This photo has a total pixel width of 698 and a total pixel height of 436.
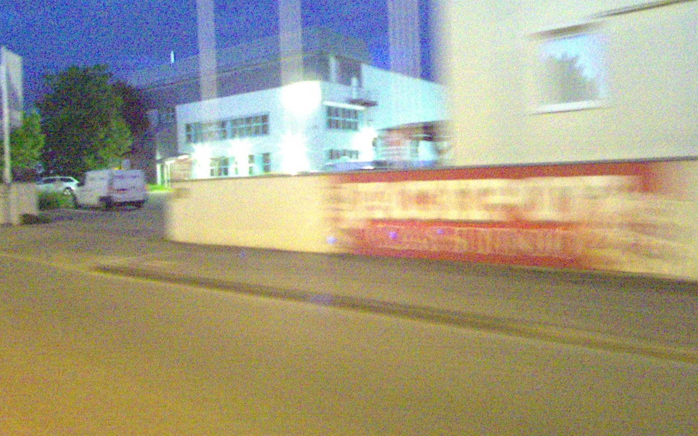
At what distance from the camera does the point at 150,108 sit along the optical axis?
57.4m

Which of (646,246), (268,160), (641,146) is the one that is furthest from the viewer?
(268,160)

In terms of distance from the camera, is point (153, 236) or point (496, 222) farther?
point (153, 236)

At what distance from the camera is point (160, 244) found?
12.9 meters

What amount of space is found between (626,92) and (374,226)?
15.4 feet

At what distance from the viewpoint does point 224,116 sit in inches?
2011

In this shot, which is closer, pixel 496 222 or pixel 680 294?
pixel 680 294

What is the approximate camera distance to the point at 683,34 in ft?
29.4

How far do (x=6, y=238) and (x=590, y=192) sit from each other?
55.7ft

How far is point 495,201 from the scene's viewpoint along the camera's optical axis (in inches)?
328

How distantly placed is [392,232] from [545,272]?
8.13 feet

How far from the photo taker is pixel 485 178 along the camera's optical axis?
8.38 meters

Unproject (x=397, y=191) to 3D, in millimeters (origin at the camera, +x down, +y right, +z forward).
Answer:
(-430, 778, 9208)

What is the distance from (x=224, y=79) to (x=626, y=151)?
150ft

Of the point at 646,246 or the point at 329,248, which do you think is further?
the point at 329,248

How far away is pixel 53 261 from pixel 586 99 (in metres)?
11.5

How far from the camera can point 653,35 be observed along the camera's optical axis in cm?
918

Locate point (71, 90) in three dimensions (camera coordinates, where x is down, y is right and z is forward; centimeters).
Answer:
(-1059, -2373, 4493)

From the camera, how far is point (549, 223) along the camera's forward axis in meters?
7.94

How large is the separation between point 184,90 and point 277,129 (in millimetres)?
13282

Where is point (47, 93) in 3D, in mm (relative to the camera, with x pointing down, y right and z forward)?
(-11172, -27959, 48689)

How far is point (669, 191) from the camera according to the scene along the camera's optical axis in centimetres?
715

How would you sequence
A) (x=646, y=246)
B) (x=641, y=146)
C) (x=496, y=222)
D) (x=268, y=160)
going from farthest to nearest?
(x=268, y=160) > (x=641, y=146) > (x=496, y=222) > (x=646, y=246)
